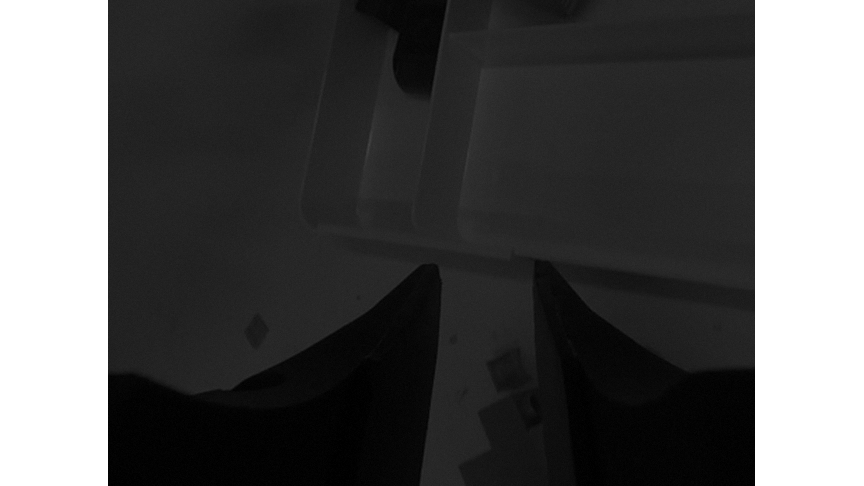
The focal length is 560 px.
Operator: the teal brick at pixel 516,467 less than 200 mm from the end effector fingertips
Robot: yes
